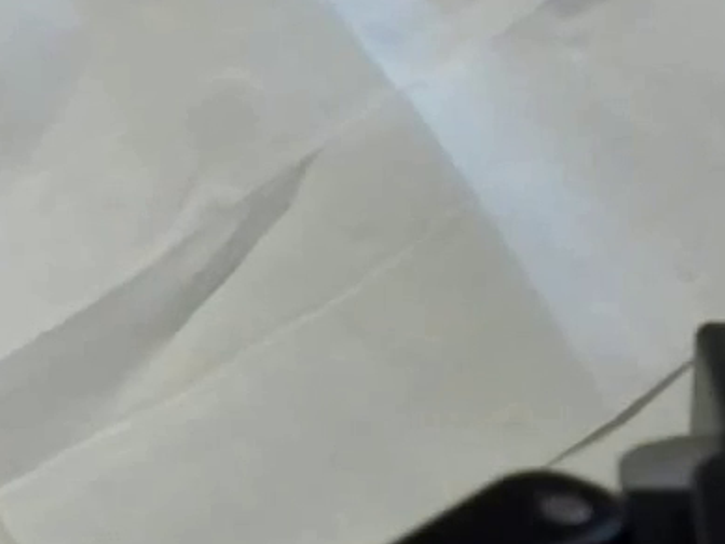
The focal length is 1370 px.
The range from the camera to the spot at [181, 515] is 10.9 in.
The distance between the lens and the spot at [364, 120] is 11.5 in.
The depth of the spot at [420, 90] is 11.5 in.
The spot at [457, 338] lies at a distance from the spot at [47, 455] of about 3.3 in.
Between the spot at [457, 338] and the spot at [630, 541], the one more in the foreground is the spot at [630, 541].
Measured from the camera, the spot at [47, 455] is 11.0 in away.
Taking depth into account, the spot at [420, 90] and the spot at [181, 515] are 4.0 in apart.
